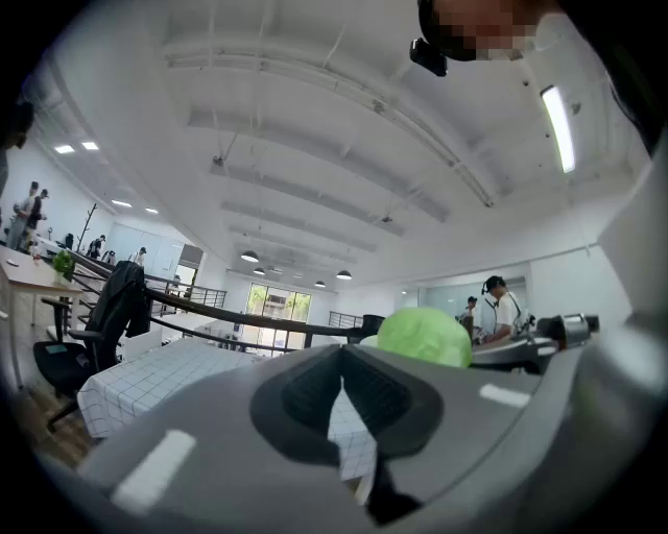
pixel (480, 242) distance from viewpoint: 250 cm.
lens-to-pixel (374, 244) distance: 542 cm.
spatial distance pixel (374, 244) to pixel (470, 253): 314 cm.
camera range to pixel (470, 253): 267 cm.
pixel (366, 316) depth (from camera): 134 cm.
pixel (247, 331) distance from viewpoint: 518 cm.
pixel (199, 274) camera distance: 396 cm.
